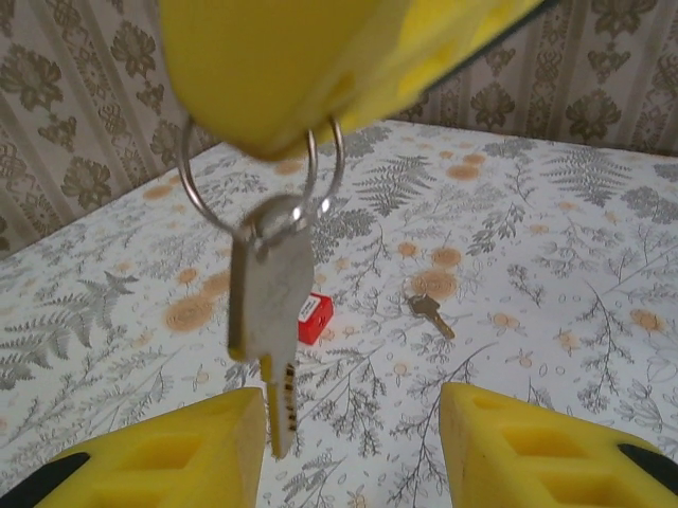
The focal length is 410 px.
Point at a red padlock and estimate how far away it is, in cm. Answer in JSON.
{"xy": [314, 316], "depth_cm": 32.3}
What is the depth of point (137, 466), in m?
0.063
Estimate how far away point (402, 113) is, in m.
0.743
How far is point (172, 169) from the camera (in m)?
0.672
